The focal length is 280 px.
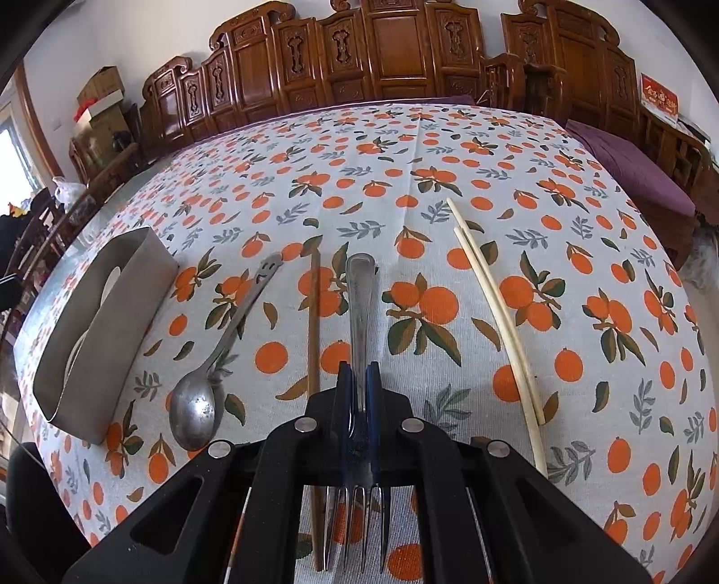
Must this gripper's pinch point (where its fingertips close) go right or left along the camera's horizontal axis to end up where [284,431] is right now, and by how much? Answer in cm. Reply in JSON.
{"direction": "left", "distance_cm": 2.3}

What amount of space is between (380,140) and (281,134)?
9.17 inches

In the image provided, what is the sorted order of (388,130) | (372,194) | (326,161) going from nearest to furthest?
(372,194) < (326,161) < (388,130)

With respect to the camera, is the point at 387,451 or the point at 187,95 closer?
the point at 387,451

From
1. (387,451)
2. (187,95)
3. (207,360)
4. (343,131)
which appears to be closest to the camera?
(387,451)

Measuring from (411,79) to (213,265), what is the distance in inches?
45.05

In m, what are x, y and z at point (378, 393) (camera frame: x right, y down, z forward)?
(0.007, 0.033, 0.097)

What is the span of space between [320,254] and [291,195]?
0.113 m

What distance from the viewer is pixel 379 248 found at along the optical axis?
203 millimetres

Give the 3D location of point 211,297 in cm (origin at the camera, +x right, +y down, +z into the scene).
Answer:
(-12.0, -0.5, 20.4)

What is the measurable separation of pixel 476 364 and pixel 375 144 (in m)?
0.321

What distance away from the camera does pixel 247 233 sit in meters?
0.249

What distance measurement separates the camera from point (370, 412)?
0.088 meters

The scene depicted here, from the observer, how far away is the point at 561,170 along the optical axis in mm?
248

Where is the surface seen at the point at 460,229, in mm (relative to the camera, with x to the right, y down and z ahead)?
(80, -57, 200)

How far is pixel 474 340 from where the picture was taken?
0.146m

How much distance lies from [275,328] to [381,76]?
3.964ft

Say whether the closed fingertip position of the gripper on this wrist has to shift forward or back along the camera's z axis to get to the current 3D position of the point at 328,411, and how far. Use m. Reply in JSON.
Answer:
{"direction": "back", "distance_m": 0.040}

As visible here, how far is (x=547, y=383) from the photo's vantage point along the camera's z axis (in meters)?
0.121

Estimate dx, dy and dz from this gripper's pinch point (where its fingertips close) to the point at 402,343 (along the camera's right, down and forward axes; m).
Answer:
(0.024, -0.014, 0.024)

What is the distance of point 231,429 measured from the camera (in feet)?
0.446

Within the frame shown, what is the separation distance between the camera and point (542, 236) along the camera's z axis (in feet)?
0.610

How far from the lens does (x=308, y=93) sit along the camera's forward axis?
3.247ft

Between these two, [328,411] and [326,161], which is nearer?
[328,411]

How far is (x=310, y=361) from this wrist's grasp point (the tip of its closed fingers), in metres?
0.039

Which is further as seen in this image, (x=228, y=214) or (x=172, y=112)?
(x=172, y=112)

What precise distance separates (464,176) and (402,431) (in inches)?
10.35
